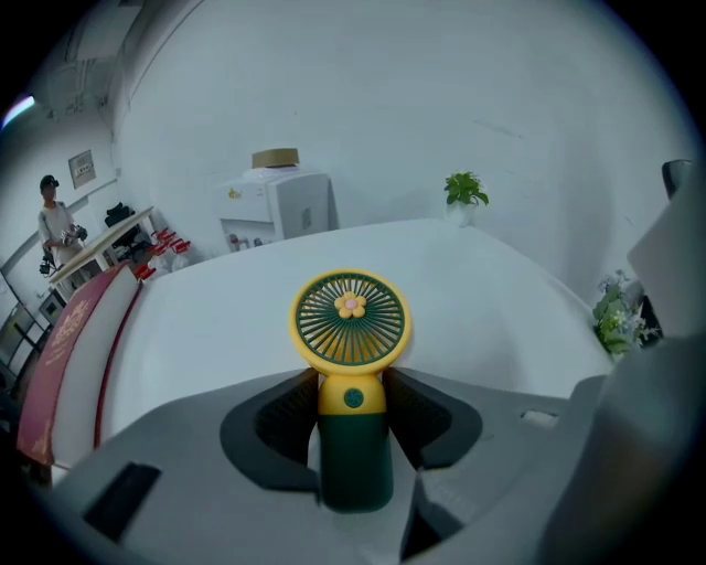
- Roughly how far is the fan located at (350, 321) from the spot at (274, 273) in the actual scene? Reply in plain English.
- The distance is about 14.9 centimetres.
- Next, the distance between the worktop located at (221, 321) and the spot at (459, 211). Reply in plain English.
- 50.6 centimetres or so.
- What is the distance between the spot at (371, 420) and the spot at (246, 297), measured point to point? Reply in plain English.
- Looks like 17.4 centimetres.
